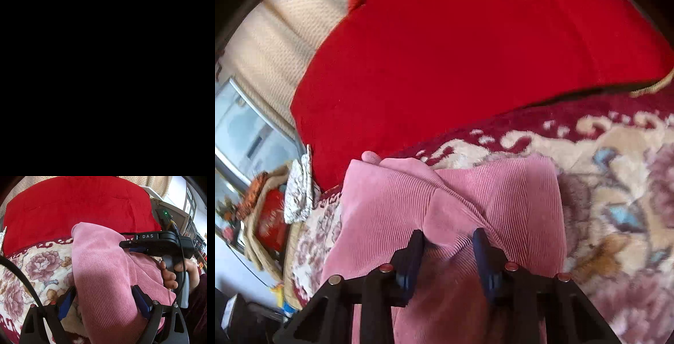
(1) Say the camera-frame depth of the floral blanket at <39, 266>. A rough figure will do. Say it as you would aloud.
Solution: nineteen centimetres
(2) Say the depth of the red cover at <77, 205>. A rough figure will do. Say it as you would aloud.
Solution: thirty-four centimetres
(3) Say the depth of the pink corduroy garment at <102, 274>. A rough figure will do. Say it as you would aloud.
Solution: ten centimetres
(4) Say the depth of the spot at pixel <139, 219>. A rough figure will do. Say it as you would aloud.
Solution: forty-five centimetres
